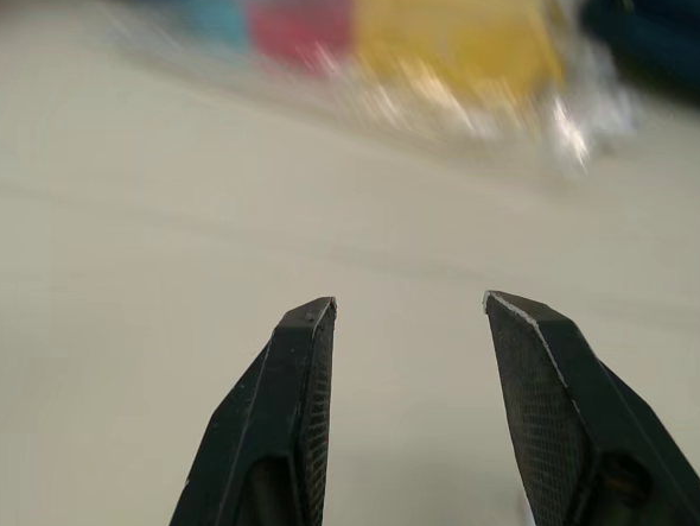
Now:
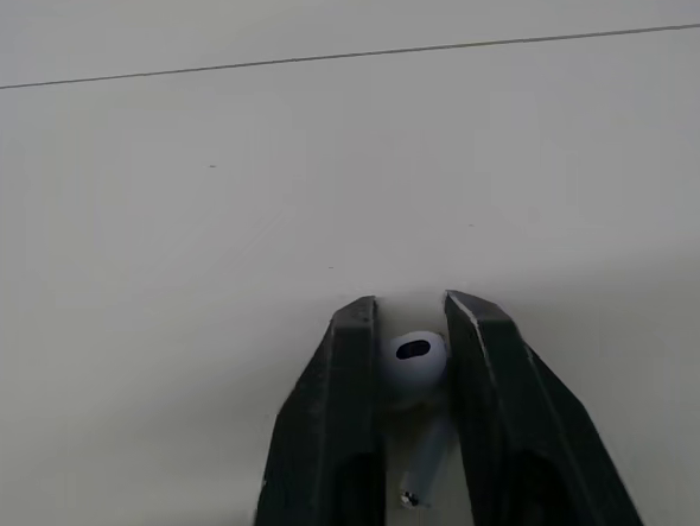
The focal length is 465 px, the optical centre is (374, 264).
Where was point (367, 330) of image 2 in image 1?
on the gripper
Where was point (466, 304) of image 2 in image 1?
on the gripper
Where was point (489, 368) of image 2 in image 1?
on the gripper
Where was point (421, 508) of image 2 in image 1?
out of view
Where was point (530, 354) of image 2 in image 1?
on the gripper
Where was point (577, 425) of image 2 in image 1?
on the gripper
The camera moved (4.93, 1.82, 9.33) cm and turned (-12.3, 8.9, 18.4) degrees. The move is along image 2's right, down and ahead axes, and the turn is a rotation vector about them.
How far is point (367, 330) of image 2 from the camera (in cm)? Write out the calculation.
In image 1: it moves with the camera, so can't triangulate
Depth ≈ 7.3 cm
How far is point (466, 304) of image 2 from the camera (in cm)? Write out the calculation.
In image 1: it moves with the camera, so can't triangulate
Depth ≈ 8.7 cm
